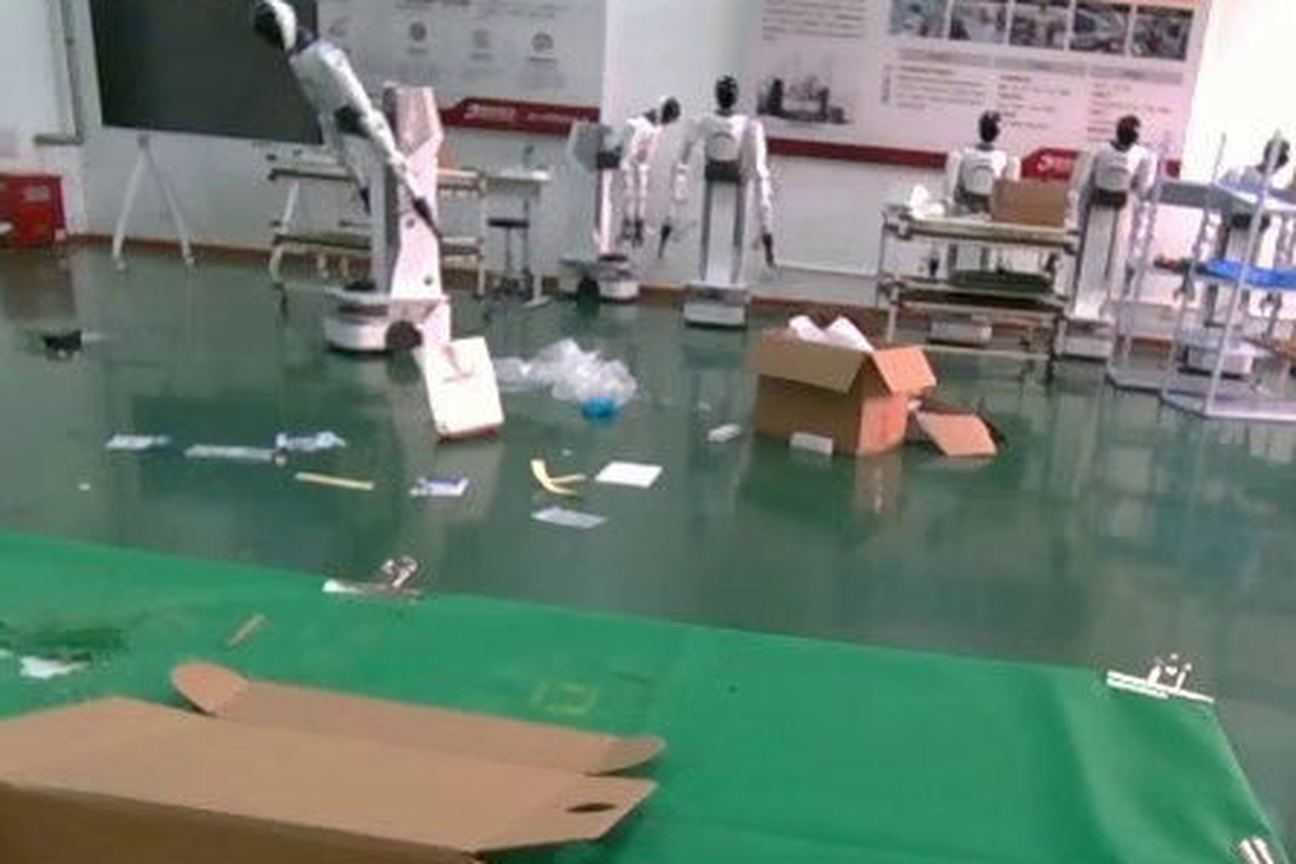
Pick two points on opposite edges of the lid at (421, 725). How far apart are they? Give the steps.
True span ≈ 29.6 cm
Edges: (174, 684), (646, 763)
Span in the image = sqrt((646 - 174)^2 + (763 - 684)^2) = 479 px
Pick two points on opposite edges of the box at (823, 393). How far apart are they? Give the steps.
True span ≈ 60.1 cm
Edges: (757, 386), (907, 402)
Span in the image = sqrt((907 - 757)^2 + (402 - 386)^2) = 151 px
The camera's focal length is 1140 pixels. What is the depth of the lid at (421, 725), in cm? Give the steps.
Distance = focal length * true span / span in the image = 1140 * 29.6 / 479 = 70.4 cm
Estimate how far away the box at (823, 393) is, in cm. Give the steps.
Distance = focal length * true span / span in the image = 1140 * 60.1 / 151 = 453.7 cm
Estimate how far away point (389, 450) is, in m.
4.068
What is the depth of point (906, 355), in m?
4.431
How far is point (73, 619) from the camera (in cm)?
78.3
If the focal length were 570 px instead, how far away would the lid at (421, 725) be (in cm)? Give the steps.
Distance = focal length * true span / span in the image = 570 * 29.6 / 479 = 35.2 cm
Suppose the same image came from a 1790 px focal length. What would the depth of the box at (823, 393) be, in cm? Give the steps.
Distance = focal length * true span / span in the image = 1790 * 60.1 / 151 = 712.4 cm
